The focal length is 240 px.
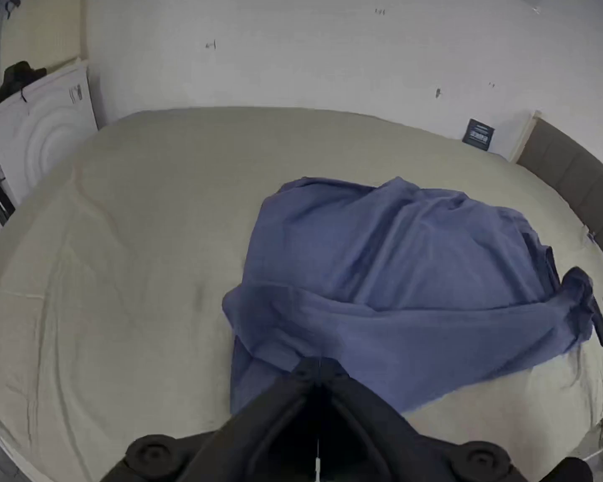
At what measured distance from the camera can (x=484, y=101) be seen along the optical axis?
2.577 feet

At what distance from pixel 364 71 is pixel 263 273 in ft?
3.110

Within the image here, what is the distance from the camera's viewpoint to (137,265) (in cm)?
27.2

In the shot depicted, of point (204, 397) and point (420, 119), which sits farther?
point (420, 119)

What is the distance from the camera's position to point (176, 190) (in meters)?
0.387

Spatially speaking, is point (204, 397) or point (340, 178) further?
point (340, 178)

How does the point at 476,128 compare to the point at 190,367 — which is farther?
the point at 476,128

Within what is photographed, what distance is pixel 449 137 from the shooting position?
37.19 inches

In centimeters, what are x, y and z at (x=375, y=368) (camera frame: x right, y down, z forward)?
(6.8, 11.9, 19.3)

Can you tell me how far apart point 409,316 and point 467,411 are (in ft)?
0.436

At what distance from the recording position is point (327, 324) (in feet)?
0.693

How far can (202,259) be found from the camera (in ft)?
0.937

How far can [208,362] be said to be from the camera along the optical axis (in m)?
0.202

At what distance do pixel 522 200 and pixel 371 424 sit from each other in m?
0.851

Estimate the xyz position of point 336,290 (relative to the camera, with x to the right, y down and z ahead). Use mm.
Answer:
(40, 56, 262)

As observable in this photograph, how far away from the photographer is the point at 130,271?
0.265m

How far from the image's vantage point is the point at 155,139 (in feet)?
1.885

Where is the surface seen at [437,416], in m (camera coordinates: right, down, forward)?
(0.135, 0.177, 0.167)

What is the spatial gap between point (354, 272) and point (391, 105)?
0.932 m

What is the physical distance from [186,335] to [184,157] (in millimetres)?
412

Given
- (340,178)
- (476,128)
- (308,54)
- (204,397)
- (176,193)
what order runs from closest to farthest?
(204,397)
(176,193)
(340,178)
(308,54)
(476,128)

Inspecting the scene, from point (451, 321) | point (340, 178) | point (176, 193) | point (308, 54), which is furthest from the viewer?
point (308, 54)

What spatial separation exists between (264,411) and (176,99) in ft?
3.968
